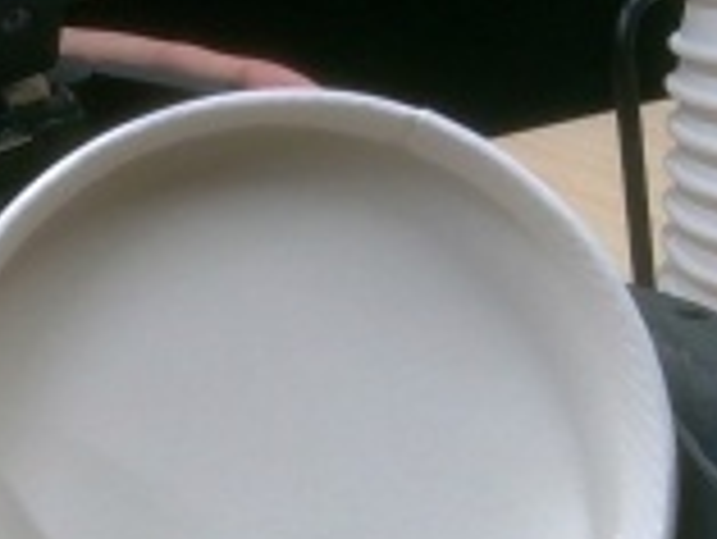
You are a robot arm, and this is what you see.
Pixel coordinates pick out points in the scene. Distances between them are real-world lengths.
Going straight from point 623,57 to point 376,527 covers 245mm.
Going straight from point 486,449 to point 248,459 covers 20mm.
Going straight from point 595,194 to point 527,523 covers 432mm.
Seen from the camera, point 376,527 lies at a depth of 86mm.
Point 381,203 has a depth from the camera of 86mm.
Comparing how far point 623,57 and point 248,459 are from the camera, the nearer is point 248,459.
